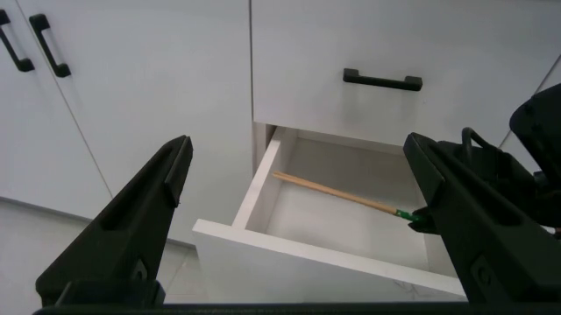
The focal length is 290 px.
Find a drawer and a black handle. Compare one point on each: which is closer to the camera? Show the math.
Drawer: at (310, 248), depth ≈ 31.3 cm
Black handle: at (412, 84), depth ≈ 37.1 cm
Compare the depths: 31.3 < 37.1
Closer: drawer
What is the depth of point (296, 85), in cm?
42.6
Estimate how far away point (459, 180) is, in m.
0.100
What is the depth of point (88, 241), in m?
0.075
